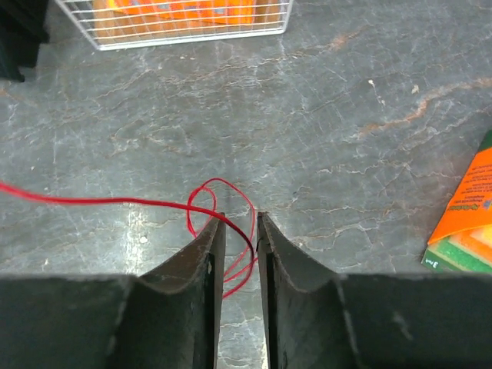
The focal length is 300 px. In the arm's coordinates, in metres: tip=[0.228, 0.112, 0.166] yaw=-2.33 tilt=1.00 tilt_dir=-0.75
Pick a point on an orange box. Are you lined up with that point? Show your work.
Orange box: at (226, 11)
Where the gripper would land if lowered straight down: (243, 220)
Offset right in the image ≈ -0.015 m
Offset up in the image ≈ 0.197 m
Image right, in the arm's axes = (cos(yaw), sin(yaw)) = (cos(-2.33), sin(-2.33)) = (-0.688, -0.725)
Image up, in the arm's axes = (-sin(yaw), cos(yaw)) = (0.725, -0.688)
Move = offset right × image right + offset up × image up = -0.015 × (-0.688, -0.725) + 0.197 × (0.725, -0.688) = (0.153, -0.125) m
Target = tip + move = (0.228, 0.112) + (0.153, -0.125) = (0.381, -0.013) m
Length of the move = √(0.153² + (-0.125)²) = 0.198 m
Lined up (within 0.02 m)? 0.198 ≥ 0.02, so no
